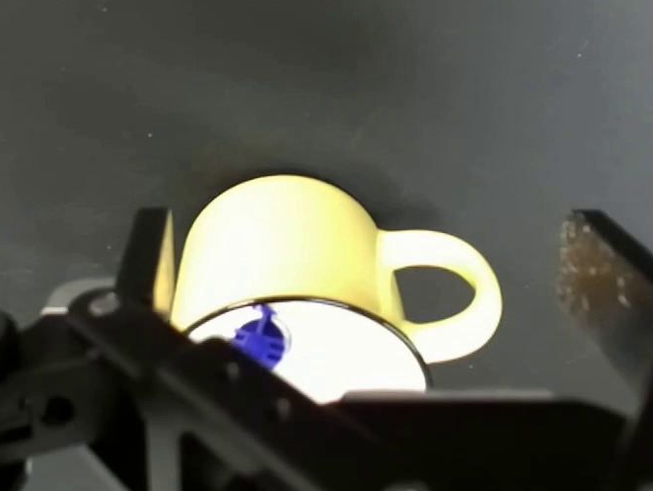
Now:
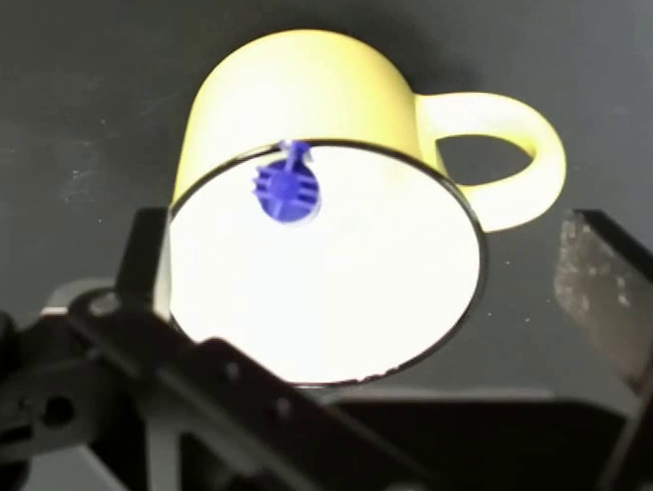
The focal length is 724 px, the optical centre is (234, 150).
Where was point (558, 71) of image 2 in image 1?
[503, 209]
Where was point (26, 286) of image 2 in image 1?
hidden
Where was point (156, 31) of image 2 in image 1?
[156, 174]
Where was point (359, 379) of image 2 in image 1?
out of view
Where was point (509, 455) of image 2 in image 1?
on the gripper
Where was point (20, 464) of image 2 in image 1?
on the gripper
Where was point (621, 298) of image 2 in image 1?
on the gripper
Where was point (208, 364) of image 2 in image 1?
on the gripper
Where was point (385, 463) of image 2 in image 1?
on the gripper
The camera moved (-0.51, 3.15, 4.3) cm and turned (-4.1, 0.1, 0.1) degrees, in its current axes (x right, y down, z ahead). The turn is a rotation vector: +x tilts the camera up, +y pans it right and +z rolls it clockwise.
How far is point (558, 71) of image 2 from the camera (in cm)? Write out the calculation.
Same point in image 1: (503, 209)
Lens distortion: small
Corrected for the turn = (503, 209) rotated by (4.1, -0.1, -0.1) degrees = (501, 157)
Parallax in y = 157 - 71 = 86 px
Pixels from centre = 157 - 150 = 7 px
Depth = (focal length * move down - pixels from centre * move ahead) / parallax = (724 * 3.15 - 7 * 4.3) / 86 = (2280.6 - 30.1) / 86 = 2250.5 / 86 = 26.2 cm
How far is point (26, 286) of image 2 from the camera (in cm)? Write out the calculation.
Same point in image 1: hidden, so can't triangulate
Estimated depth ~ 33.3 cm
